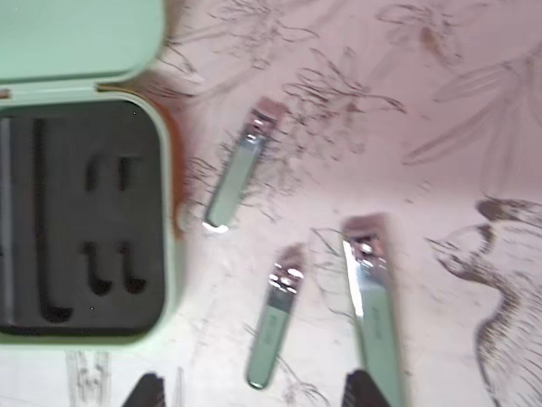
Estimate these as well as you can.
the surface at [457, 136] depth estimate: 20 cm
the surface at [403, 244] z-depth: 21 cm
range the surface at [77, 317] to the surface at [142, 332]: 3 cm
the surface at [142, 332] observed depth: 21 cm
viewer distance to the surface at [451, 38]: 20 cm
